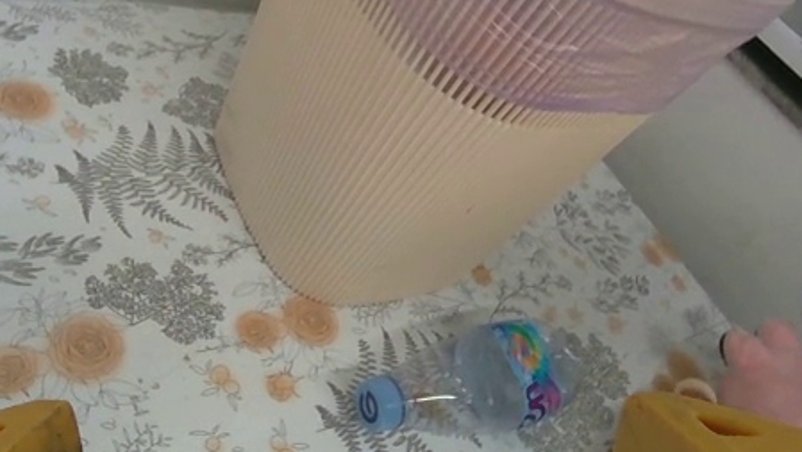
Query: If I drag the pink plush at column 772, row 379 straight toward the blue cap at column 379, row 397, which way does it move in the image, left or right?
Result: Left.
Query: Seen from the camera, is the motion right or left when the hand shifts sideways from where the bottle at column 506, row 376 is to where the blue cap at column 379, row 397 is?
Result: Left.
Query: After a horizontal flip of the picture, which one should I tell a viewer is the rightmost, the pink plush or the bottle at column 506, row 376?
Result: The bottle.
